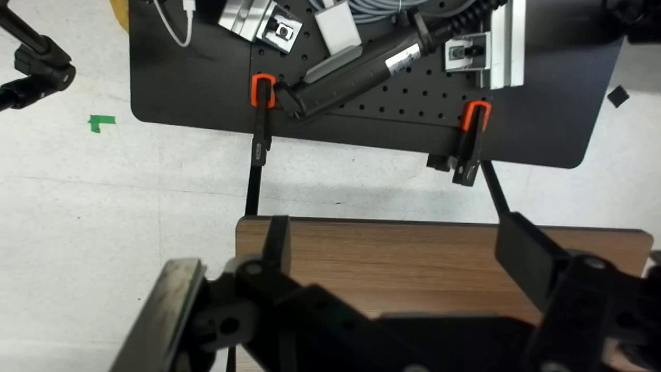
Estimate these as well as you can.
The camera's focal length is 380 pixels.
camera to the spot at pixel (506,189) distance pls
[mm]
1289
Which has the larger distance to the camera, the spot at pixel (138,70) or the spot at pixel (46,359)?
spot at pixel (46,359)
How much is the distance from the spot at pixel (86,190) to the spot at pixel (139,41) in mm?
941
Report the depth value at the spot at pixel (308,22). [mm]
445
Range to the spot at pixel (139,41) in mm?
447
